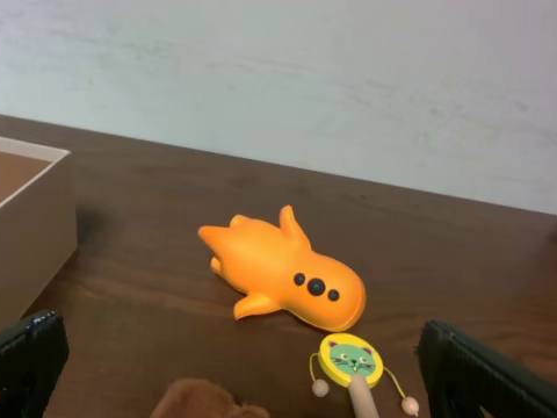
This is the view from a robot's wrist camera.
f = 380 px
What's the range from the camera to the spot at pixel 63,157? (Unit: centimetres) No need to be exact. 29 centimetres.
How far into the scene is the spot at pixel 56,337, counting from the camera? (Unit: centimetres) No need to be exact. 9 centimetres.
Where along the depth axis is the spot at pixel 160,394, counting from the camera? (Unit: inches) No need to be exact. 10 inches.
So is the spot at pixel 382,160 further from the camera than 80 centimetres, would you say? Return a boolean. False
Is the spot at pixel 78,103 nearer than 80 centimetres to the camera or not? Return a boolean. True
